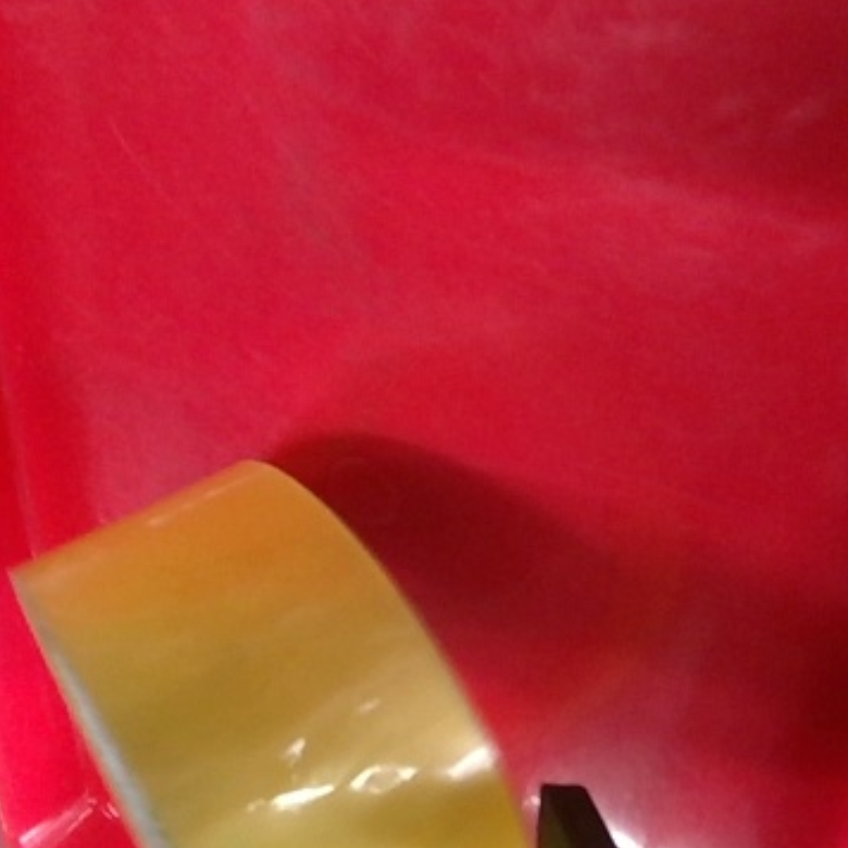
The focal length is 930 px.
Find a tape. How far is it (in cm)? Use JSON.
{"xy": [284, 730], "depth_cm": 14.3}
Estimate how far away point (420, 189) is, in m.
0.157
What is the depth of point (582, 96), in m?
0.137
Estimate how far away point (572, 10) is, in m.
0.132
